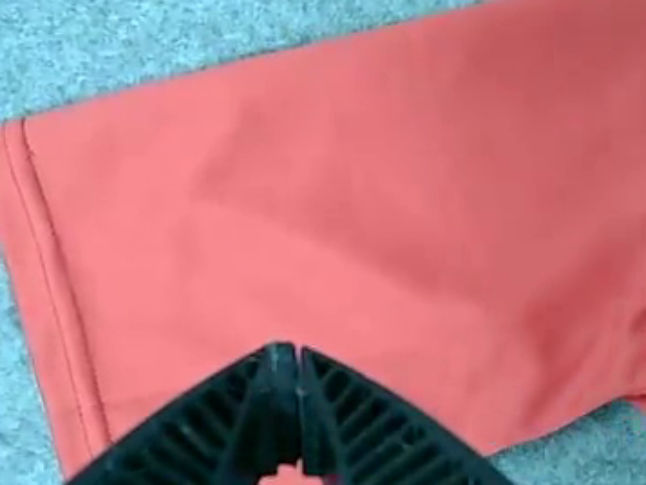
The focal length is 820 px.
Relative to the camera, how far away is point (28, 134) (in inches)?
12.07

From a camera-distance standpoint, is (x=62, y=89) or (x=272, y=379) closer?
(x=272, y=379)

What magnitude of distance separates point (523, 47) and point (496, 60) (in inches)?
0.41

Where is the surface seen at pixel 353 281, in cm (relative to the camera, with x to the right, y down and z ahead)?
(1.1, 1.4, 29.1)

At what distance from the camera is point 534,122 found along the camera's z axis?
290 millimetres

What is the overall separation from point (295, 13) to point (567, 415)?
0.564 feet

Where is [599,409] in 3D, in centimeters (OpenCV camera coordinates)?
(9.4, 5.7, 28.0)

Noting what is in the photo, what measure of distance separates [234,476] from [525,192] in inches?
8.09

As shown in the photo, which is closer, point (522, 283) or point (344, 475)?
point (344, 475)

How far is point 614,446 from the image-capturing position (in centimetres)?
27.9

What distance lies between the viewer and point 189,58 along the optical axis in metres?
0.304

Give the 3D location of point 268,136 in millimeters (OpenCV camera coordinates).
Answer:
(-20, -38, 298)

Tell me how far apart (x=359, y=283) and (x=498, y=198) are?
57 mm

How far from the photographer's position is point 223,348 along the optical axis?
0.293m

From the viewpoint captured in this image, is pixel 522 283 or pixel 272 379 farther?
pixel 522 283

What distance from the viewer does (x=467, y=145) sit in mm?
292

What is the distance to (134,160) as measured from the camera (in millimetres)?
302

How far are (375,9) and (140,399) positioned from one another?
0.164 meters

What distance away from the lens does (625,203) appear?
0.284 meters

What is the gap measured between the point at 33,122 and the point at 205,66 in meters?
0.067

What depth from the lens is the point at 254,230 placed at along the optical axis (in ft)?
0.971
